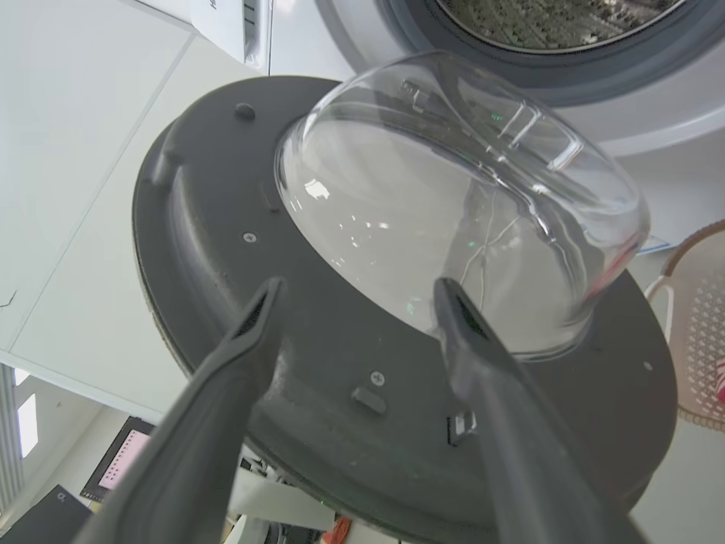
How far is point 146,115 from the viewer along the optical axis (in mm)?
1158

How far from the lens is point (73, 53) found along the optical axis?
114.6 centimetres

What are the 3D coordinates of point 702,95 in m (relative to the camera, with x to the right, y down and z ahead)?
(0.349, -0.181, 0.372)

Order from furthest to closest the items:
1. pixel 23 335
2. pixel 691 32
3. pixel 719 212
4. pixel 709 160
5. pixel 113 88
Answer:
pixel 113 88 → pixel 23 335 → pixel 719 212 → pixel 709 160 → pixel 691 32

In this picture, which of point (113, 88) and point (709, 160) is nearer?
point (709, 160)

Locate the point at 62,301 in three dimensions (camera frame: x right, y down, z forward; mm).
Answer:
(-809, 78, 970)

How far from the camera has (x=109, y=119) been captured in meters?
1.124

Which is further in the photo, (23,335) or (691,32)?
(23,335)

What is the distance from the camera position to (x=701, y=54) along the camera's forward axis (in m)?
0.338

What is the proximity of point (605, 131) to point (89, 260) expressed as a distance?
121.5 cm

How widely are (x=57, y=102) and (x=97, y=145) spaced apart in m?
0.191

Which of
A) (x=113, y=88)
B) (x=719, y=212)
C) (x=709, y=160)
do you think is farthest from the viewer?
(x=113, y=88)

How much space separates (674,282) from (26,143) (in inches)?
61.34

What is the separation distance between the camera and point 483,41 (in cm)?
47.9

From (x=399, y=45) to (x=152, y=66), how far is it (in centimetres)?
114.6

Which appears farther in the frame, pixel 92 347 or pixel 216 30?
pixel 92 347

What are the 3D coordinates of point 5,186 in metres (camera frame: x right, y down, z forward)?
(-1.033, -0.248, 1.020)

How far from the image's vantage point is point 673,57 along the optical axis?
351mm

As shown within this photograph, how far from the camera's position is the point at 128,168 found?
110.0 centimetres

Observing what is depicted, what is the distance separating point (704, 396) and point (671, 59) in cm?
36.9

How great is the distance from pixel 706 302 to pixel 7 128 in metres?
1.662

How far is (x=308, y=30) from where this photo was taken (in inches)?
17.59

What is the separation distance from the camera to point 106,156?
1.098 metres
